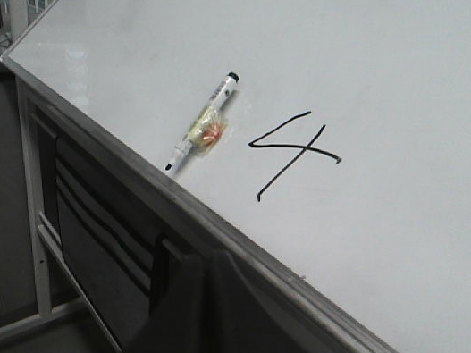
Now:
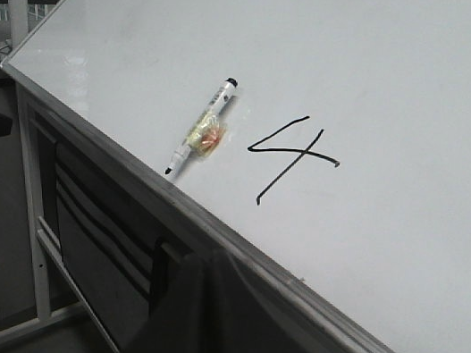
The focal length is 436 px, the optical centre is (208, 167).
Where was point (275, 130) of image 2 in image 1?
[277, 126]
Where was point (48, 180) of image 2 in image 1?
[49, 176]
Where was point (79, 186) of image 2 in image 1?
[80, 181]
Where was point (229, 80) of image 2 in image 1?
[230, 75]
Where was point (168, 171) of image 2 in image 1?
[168, 167]
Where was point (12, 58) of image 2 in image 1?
[11, 51]
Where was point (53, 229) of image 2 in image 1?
[53, 224]
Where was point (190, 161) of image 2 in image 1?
[191, 157]
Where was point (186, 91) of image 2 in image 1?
[186, 86]
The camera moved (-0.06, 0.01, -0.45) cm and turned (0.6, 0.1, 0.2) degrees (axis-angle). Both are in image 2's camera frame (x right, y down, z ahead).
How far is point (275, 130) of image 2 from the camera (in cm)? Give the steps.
Same point in image 1: (277, 126)
Lens distortion: small
Corrected for the turn = (277, 126) rotated by (-0.6, -0.1, -0.2) degrees = (276, 130)
Parallax in x = 276 - 275 = 1 px, too small to triangulate
Estimated depth ≈ 44.5 cm
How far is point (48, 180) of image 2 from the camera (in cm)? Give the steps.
Same point in image 1: (49, 176)
Lens distortion: small
Corrected for the turn = (49, 176) rotated by (-0.6, -0.1, -0.2) degrees = (48, 181)
Parallax in y = 181 - 180 = 1 px, too small to triangulate
Estimated depth ≈ 104.0 cm
